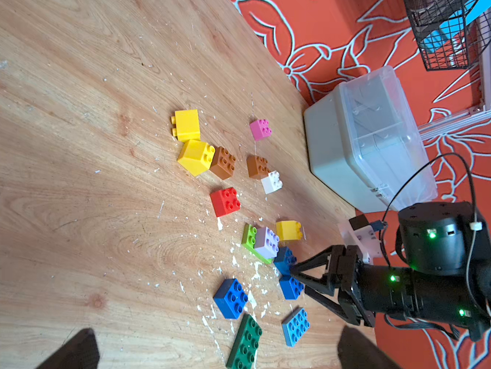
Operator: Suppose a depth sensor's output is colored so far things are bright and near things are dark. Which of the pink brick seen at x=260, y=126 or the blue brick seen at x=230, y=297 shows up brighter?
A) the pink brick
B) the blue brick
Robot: A)
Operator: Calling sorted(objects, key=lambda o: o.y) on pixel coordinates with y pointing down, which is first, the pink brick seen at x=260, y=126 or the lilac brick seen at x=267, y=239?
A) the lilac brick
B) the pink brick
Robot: B)
